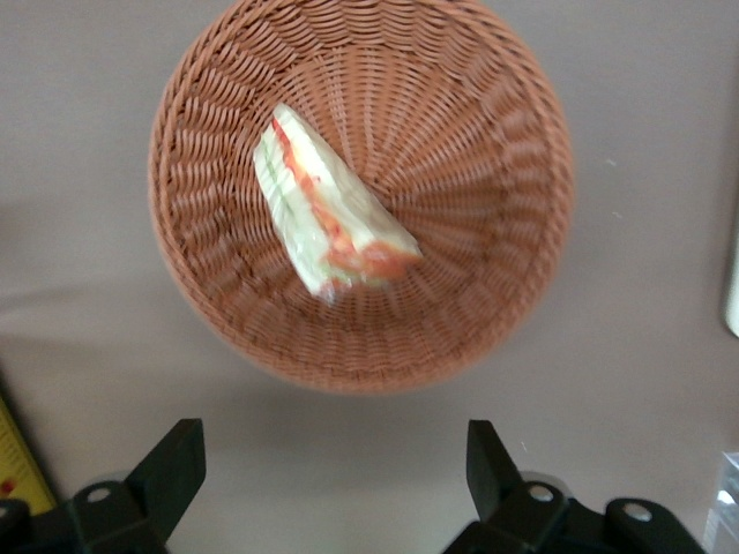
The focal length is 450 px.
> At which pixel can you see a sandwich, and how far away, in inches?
(x=329, y=218), 10.0 inches
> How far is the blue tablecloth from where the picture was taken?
This image doesn't seem to have a blue tablecloth in it.
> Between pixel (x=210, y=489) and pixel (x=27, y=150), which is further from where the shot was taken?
Probably pixel (x=210, y=489).
